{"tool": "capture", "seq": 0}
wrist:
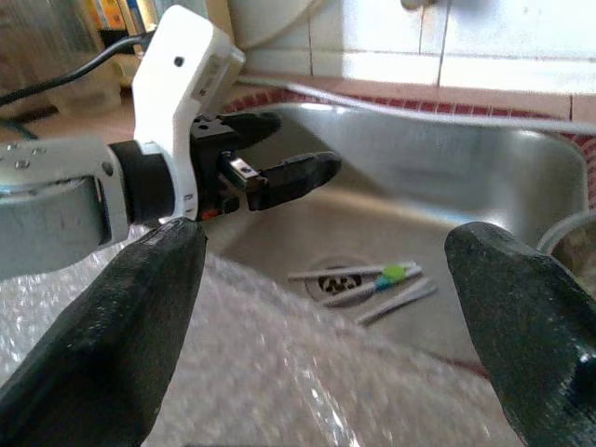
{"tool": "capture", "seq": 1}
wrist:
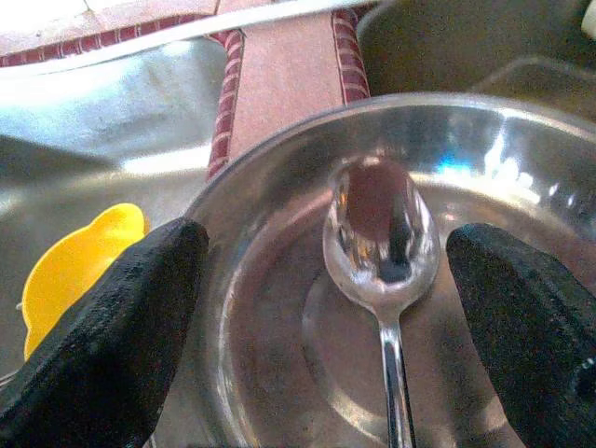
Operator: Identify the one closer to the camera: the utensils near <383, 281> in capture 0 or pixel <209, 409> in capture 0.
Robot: Pixel <209, 409> in capture 0.
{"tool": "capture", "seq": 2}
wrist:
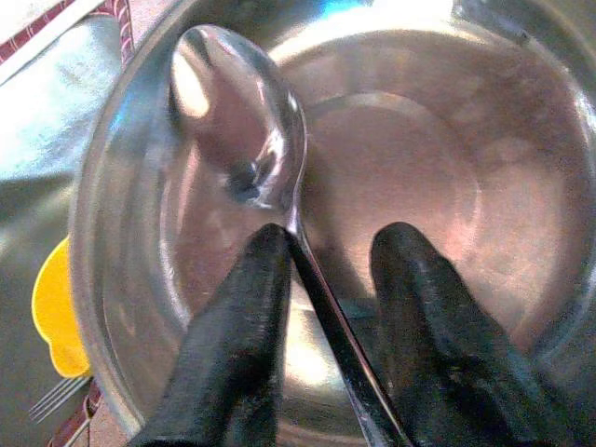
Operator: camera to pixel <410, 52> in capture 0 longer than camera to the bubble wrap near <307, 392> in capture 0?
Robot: Yes.
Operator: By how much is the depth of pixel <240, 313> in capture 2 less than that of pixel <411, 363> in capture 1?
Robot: 58 millimeters.
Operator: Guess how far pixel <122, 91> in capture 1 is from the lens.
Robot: Around 340 millimeters.
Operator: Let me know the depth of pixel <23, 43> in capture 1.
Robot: Around 353 millimeters.
